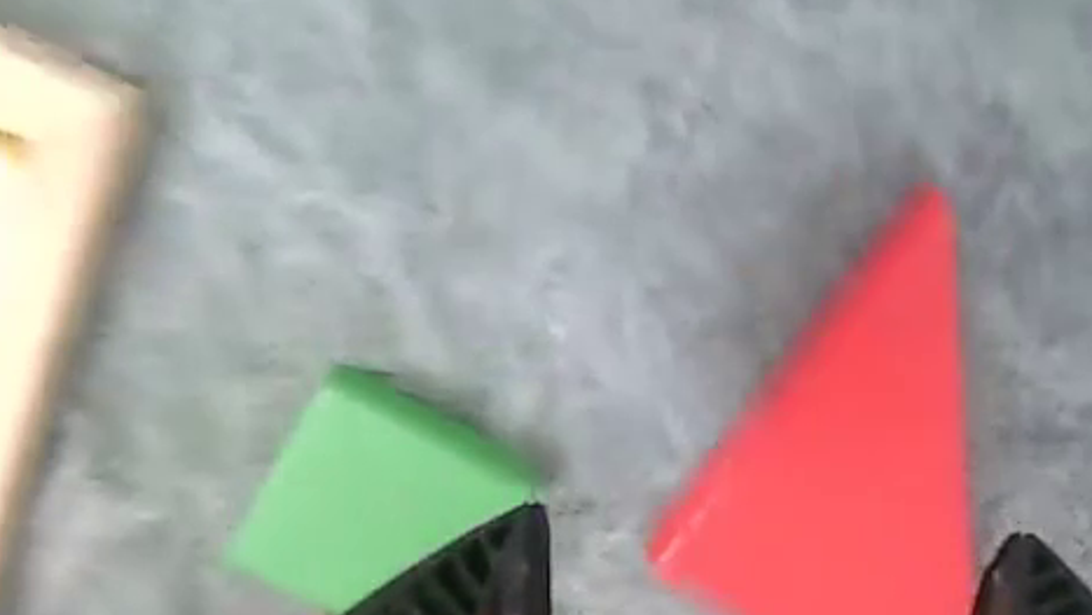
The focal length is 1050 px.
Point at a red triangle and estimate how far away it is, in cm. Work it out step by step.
Pixel: (821, 527)
Edges: (687, 489), (964, 473)
Size in the image = √((964 − 687)² + (489 − 473)²) = 277 px
Actual size ≈ 4.1 cm
Distance = focal length × actual size ÷ size in the image = 1050 × 4.1 ÷ 277 = 15.5 cm
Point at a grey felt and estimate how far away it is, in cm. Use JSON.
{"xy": [541, 104], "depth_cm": 14.1}
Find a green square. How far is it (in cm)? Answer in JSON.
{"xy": [379, 480], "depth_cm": 15.4}
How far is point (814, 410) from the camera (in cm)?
15.0
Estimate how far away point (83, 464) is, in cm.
15.8
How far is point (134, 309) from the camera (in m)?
0.150
